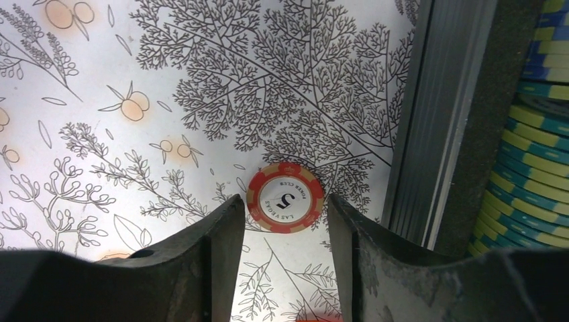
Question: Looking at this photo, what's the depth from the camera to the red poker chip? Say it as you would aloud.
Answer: fifteen centimetres

